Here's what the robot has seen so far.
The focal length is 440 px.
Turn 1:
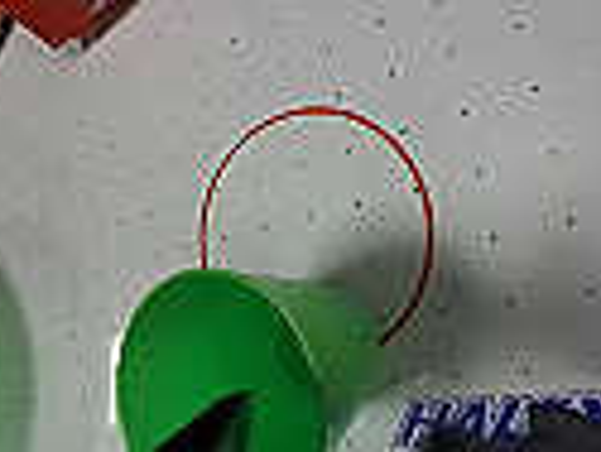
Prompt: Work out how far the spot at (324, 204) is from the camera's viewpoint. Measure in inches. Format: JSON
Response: {"value_in": 8.0}

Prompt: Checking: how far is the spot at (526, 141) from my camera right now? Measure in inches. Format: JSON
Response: {"value_in": 6.2}

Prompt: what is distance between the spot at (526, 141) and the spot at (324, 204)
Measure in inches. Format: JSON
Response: {"value_in": 3.5}

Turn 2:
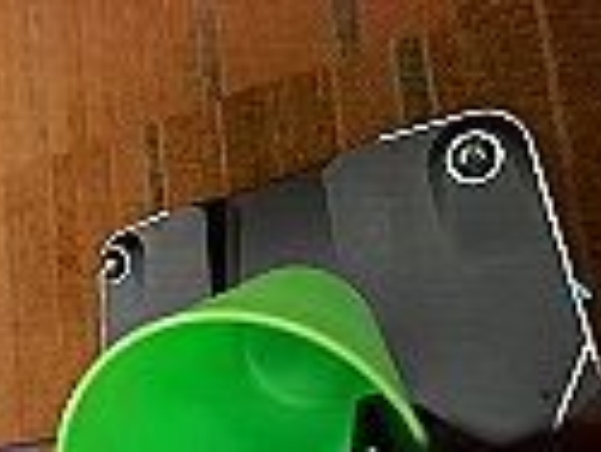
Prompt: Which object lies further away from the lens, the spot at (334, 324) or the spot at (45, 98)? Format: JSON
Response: {"value": "spot at (45, 98)"}

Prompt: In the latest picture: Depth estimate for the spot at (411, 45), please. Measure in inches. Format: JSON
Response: {"value_in": 29.0}

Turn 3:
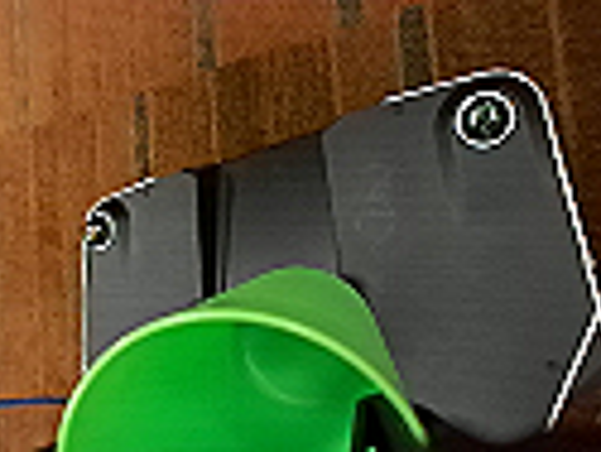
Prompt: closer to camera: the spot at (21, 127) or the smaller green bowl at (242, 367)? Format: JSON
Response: {"value": "smaller green bowl at (242, 367)"}

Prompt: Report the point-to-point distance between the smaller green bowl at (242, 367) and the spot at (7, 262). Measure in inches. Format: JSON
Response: {"value_in": 50.5}

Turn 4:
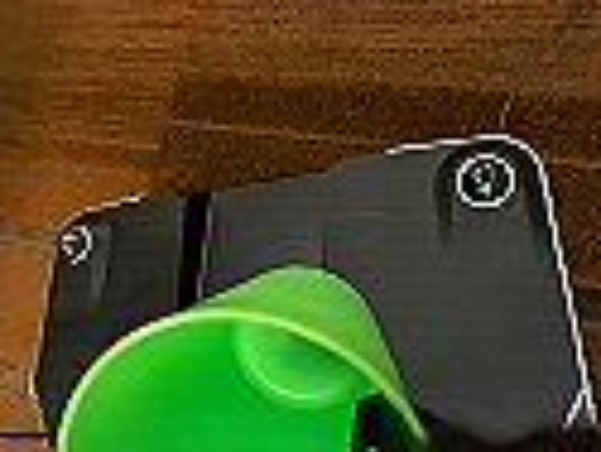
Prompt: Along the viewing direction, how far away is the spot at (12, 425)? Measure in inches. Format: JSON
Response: {"value_in": 40.5}

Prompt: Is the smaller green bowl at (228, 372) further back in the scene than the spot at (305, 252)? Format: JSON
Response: {"value": false}

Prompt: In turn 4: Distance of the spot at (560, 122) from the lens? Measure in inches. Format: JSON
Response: {"value_in": 24.8}

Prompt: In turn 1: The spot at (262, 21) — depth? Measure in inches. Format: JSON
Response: {"value_in": 8.9}

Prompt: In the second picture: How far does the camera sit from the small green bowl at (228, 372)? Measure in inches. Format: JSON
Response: {"value_in": 7.2}

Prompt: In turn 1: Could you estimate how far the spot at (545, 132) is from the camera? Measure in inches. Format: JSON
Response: {"value_in": 6.1}

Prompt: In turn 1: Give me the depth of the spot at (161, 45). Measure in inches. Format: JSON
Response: {"value_in": 10.4}

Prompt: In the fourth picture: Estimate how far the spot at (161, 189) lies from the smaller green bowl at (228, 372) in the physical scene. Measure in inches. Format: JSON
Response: {"value_in": 32.4}

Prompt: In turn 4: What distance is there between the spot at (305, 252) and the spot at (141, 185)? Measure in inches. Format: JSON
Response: {"value_in": 22.2}

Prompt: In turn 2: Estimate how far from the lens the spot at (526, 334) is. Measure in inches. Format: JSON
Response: {"value_in": 15.3}

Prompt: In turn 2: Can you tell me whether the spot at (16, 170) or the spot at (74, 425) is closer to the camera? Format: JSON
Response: {"value": "spot at (74, 425)"}

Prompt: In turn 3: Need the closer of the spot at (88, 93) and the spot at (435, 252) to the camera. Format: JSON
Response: {"value": "spot at (435, 252)"}

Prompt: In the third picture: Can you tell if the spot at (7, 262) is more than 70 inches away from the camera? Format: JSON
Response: {"value": false}

